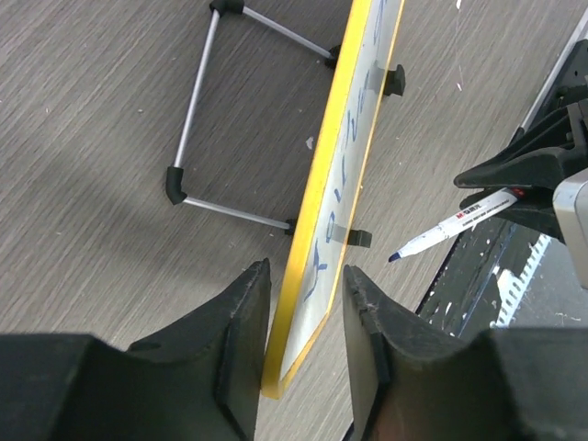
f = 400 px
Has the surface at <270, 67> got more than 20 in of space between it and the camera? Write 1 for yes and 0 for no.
0
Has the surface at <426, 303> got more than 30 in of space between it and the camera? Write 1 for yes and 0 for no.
0
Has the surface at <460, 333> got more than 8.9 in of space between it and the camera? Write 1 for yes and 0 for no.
1
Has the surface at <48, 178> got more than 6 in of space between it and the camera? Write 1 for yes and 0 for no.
1
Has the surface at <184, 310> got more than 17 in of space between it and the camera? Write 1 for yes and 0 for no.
0
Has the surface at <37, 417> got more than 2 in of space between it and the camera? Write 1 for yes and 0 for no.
0
